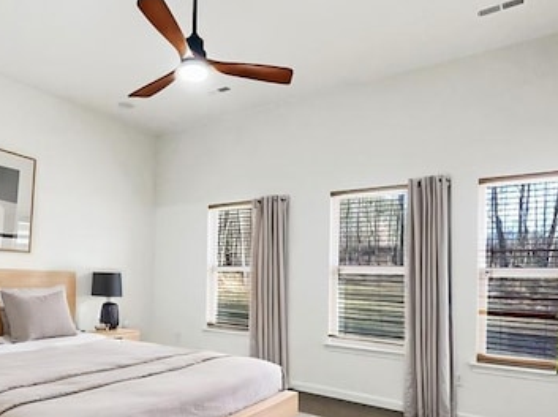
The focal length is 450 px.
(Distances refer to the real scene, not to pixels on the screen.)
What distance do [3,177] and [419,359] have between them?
4119 mm

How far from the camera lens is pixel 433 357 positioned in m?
3.90

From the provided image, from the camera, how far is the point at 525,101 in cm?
402

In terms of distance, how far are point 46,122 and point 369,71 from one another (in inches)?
127

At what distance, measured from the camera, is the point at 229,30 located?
359 centimetres

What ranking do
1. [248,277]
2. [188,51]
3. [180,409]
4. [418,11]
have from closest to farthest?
[180,409] → [188,51] → [418,11] → [248,277]

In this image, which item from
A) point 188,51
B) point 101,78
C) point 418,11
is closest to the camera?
point 188,51

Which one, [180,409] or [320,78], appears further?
[320,78]

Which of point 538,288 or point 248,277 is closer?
point 538,288

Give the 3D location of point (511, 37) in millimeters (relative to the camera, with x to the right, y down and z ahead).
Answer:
(1724, -1272, 4007)

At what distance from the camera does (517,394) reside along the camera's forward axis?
12.2 ft

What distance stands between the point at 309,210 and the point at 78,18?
2723 millimetres

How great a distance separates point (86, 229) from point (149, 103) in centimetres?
157

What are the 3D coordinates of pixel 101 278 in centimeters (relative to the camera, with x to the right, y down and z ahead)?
(-193, 76, 462)

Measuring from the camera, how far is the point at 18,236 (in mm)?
4096

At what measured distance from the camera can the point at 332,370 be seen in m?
4.46

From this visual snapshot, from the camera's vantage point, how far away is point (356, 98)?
473 cm

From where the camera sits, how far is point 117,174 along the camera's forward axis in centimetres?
534

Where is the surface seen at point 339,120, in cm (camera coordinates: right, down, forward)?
(55, -84, 480)

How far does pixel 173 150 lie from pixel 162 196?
1.99 feet

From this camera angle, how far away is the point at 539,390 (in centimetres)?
365

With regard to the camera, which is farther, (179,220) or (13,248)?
(179,220)

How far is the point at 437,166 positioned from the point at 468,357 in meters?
1.64
